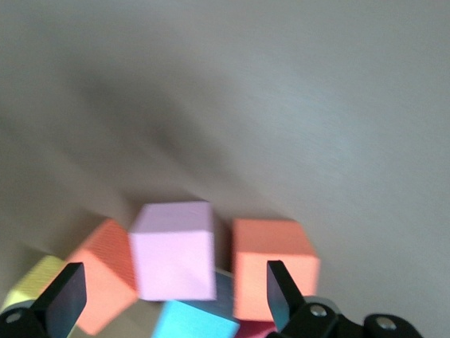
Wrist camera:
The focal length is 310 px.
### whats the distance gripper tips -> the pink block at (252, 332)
Around 16.3 cm to the pink block at (252, 332).

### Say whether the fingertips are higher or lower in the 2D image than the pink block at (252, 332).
The fingertips are higher in the 2D image.

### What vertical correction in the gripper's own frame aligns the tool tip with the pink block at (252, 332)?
The up/down offset of the pink block at (252, 332) from the tool axis, in the tool frame, is 11.4 cm down.

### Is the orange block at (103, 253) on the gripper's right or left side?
Pretty sure it's left.

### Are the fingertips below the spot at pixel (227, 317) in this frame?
No.

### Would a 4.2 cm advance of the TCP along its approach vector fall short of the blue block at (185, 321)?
yes

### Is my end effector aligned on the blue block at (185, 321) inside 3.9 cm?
no

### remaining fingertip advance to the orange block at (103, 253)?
The orange block at (103, 253): 9.5 cm.

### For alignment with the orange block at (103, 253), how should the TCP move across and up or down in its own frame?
It's 6.7 cm left and 3.7 cm down in the gripper's frame.

